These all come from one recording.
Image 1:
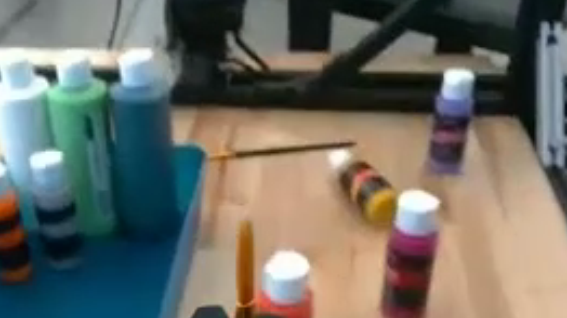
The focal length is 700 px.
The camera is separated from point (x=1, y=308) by 0.52 metres.
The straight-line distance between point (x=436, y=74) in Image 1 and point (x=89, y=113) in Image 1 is 0.48 metres.
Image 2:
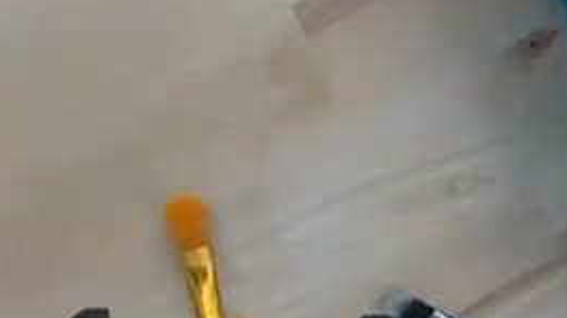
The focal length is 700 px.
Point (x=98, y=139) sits 0.21 metres from the camera.
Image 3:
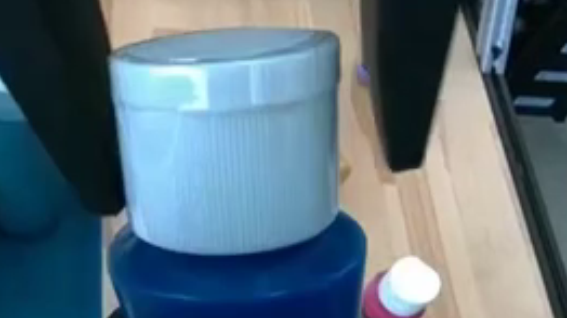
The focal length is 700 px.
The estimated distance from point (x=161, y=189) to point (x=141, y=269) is 0.01 metres.
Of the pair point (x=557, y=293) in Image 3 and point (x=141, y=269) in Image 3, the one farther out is point (x=557, y=293) in Image 3.
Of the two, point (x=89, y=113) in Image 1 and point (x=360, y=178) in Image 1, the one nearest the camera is point (x=89, y=113) in Image 1.
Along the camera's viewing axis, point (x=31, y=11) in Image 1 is 3.79 metres out.
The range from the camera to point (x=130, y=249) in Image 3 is 0.09 metres.
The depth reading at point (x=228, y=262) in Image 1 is 0.59 metres.
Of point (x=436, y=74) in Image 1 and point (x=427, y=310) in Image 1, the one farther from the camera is point (x=436, y=74) in Image 1.
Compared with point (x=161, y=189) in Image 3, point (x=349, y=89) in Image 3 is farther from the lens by 0.50 metres.
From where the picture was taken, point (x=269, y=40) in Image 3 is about 0.09 metres away.
